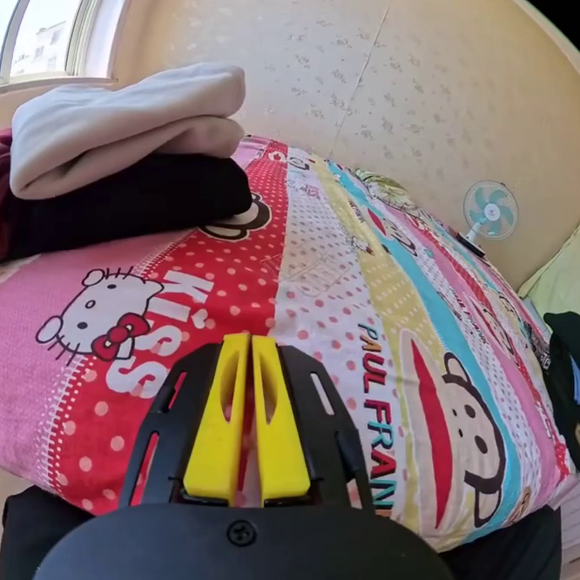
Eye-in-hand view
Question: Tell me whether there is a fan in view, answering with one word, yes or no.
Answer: Yes

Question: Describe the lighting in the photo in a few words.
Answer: Bright daylight from a window

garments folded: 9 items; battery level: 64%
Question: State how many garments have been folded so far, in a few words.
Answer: 9 items

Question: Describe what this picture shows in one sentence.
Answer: A gripper with yellow fingers is held over a bed with a colourful cartoon-patterned cover, with folded clothes stacked on the left and a small fan near the wall.

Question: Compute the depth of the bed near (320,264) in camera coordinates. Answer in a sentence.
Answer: The image puts the bed near (320,264) at a depth of 12.8 in.

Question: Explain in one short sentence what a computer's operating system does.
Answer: An operating system manages a computer's hardware and lets other programs run on it.

